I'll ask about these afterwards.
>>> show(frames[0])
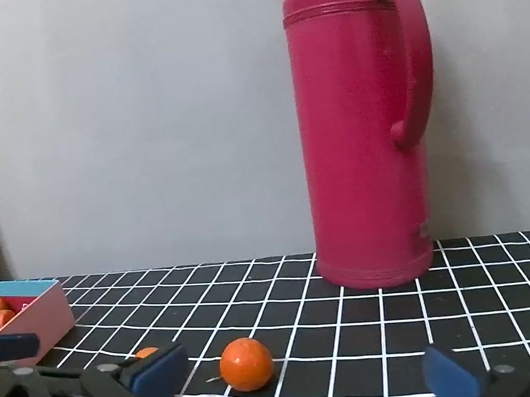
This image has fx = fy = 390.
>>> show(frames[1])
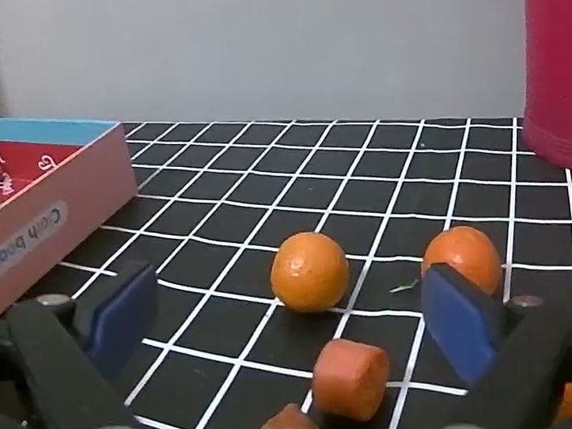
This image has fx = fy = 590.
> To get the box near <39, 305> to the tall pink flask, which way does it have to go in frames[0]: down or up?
up
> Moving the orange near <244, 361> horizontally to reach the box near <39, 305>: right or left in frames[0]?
left
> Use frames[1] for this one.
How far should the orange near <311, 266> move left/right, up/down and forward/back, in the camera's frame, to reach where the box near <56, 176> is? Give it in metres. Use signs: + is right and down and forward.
[-0.155, -0.035, +0.076]
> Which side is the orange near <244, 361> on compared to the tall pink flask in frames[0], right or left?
left
